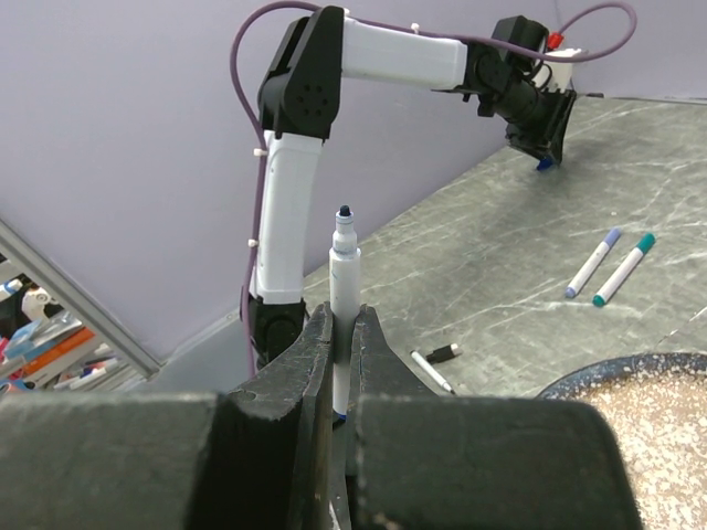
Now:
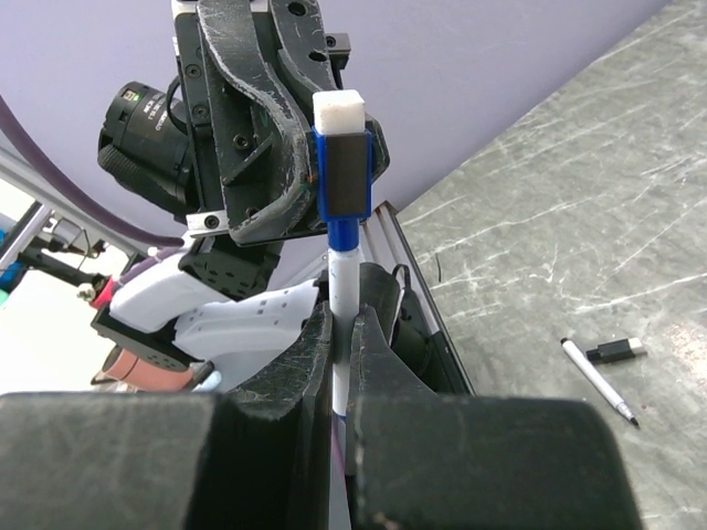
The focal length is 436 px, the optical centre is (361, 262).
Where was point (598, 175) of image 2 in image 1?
[438, 255]
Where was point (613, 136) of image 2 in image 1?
[448, 233]
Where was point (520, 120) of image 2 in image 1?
[391, 222]
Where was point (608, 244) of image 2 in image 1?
[442, 294]
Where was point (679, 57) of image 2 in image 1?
[485, 192]
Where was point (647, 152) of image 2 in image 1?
[466, 242]
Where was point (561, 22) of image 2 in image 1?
[418, 162]
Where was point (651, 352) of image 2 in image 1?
[463, 353]
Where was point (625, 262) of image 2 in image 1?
[452, 304]
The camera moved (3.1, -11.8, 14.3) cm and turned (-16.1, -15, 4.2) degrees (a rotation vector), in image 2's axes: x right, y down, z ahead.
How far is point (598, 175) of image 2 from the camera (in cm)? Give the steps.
In image 1: (438, 255)
Lens distortion: small
Corrected for the turn = (438, 255) rotated by (16.1, 15, -4.2) degrees = (567, 110)
Parallax in y = 110 - 175 = -65 px
Pixels from centre = 110 - 262 = -152 px
Depth = (focal length * move down - pixels from centre * move ahead) / parallax = (436 * (-11.8) - (-152) * 14.3) / (-65) = (-5144.8 - (-2173.6)) / (-65) = -2971.2 / (-65) = 45.7 cm
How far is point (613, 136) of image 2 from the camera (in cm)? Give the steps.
In image 1: (448, 233)
Lens distortion: small
Corrected for the turn = (448, 233) rotated by (16.1, 15, -4.2) degrees = (580, 82)
Parallax in y = 82 - 136 = -54 px
Pixels from centre = 82 - 262 = -180 px
Depth = (focal length * move down - pixels from centre * move ahead) / parallax = (436 * (-11.8) - (-180) * 14.3) / (-54) = (-5144.8 - (-2574)) / (-54) = -2570.8 / (-54) = 47.6 cm
